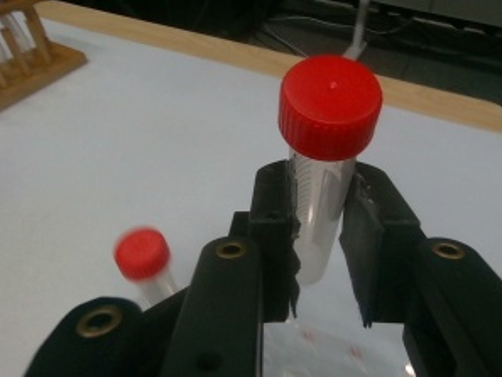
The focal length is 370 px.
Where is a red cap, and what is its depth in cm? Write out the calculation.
Position in the image: (330, 92)
Endpoints: (330, 56), (330, 159)
Size in the image = 159 - 56 = 103 px
True size ~ 1.8 cm
Distance from the camera = focal length * true size / size in the image = 370 * 1.8 / 103 = 6.5 cm
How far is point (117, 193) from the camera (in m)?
0.334
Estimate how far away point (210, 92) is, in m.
0.448
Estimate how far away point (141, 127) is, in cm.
39.8
